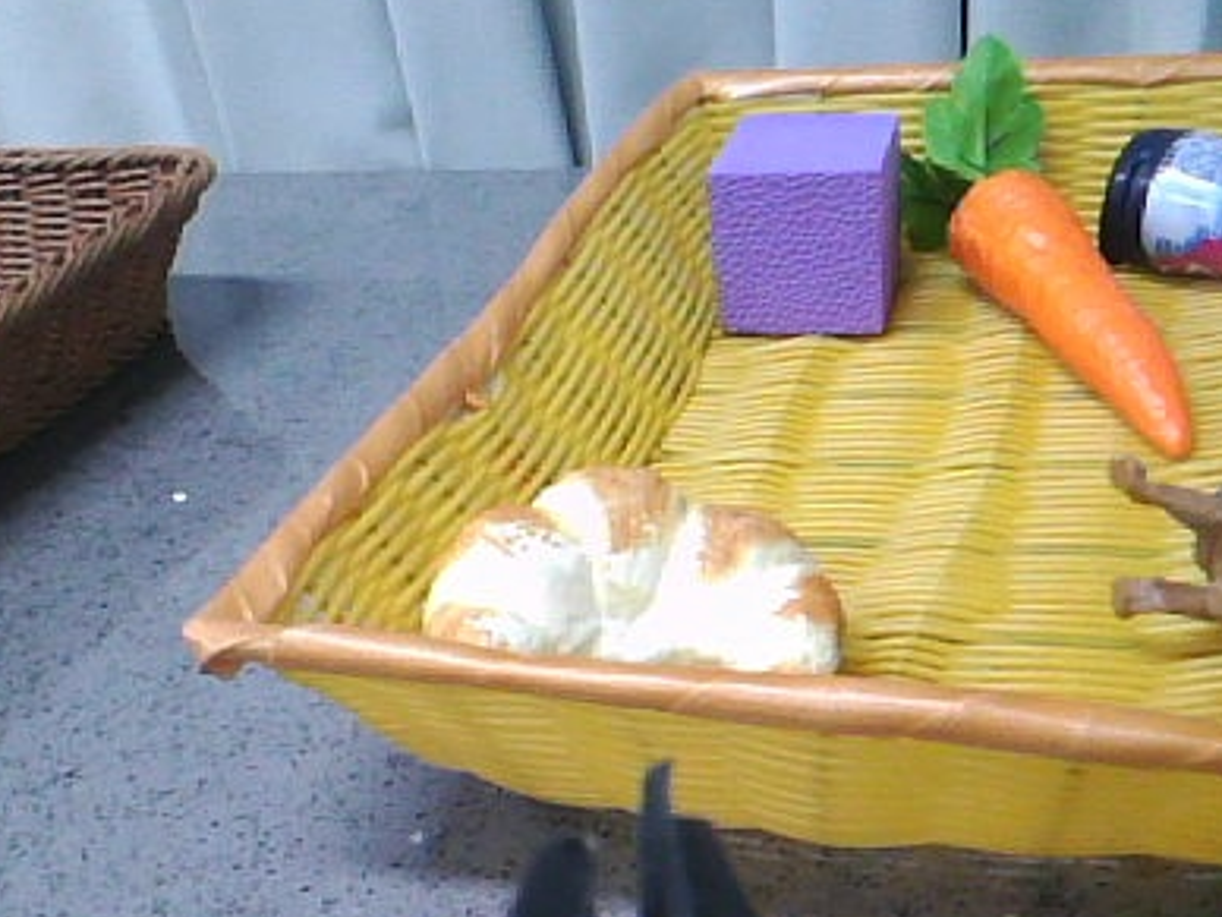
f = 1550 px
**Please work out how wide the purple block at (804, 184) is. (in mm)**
62 mm.

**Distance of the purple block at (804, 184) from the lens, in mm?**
517 mm.

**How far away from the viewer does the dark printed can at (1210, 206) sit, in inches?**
20.5 in.

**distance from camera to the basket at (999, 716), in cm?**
27.8 cm.

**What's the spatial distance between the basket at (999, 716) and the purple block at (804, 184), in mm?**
281 mm.

